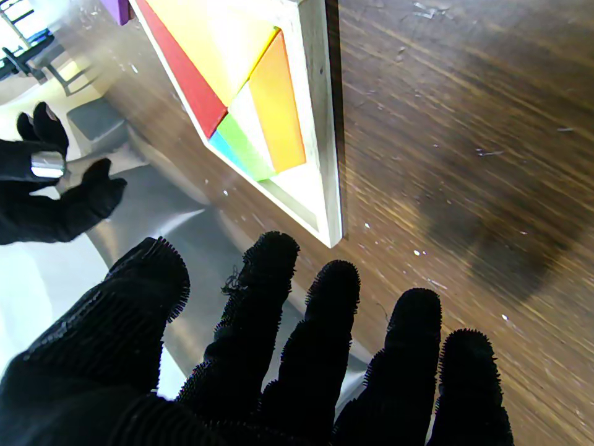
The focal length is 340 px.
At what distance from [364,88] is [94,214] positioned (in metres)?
0.212

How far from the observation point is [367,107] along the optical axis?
0.436 ft

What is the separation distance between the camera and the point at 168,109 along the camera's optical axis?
0.401 metres

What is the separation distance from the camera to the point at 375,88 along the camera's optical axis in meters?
0.124

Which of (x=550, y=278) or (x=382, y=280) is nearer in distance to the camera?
(x=550, y=278)

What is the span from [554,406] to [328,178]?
16.8 centimetres

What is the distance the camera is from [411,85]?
0.111m

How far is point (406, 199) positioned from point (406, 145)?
3.0 centimetres

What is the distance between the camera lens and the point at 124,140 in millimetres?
760

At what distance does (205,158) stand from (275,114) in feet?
0.918

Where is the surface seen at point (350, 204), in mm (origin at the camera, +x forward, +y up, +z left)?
(199, 10, -31)

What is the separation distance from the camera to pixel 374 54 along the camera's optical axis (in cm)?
11.3

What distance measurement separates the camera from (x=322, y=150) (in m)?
0.161

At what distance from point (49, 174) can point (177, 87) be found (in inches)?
4.61

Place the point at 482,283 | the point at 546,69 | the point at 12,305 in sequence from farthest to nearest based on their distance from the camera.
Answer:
the point at 12,305 → the point at 482,283 → the point at 546,69

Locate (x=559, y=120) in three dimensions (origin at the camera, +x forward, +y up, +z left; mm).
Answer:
(85, 24, -63)

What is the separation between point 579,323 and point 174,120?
16.78 inches

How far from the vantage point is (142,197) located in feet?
2.189

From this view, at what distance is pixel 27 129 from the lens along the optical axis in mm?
242

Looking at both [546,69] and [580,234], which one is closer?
[546,69]

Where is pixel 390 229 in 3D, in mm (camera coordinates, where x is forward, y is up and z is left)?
(183, -4, -49)

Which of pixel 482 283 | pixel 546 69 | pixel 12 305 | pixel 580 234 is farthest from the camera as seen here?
pixel 12 305
